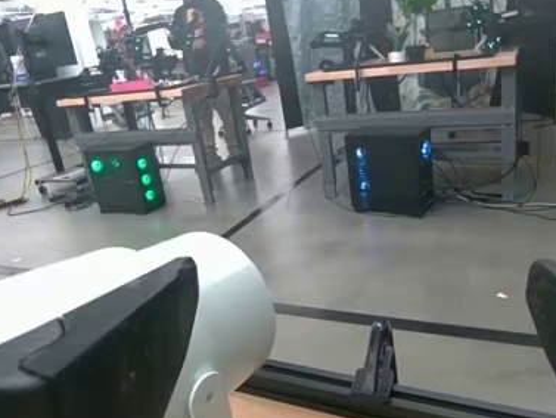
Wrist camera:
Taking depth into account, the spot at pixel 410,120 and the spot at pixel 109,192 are 2.1m apart.
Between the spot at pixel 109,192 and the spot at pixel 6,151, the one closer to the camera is the spot at pixel 109,192.
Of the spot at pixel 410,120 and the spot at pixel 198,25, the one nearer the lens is the spot at pixel 410,120.
